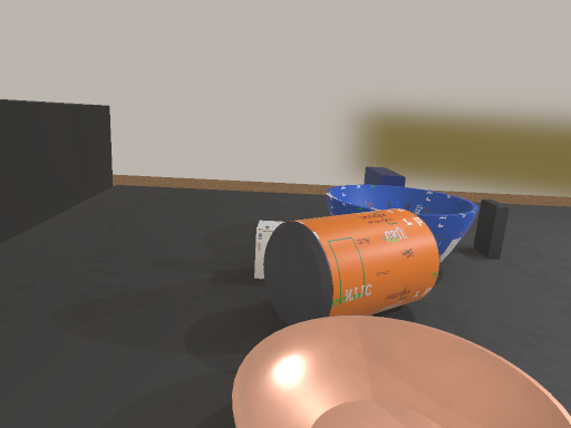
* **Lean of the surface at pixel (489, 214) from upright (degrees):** 0°
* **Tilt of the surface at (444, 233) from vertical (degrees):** 21°
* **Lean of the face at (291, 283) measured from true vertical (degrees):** 0°
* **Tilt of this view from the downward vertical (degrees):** 76°
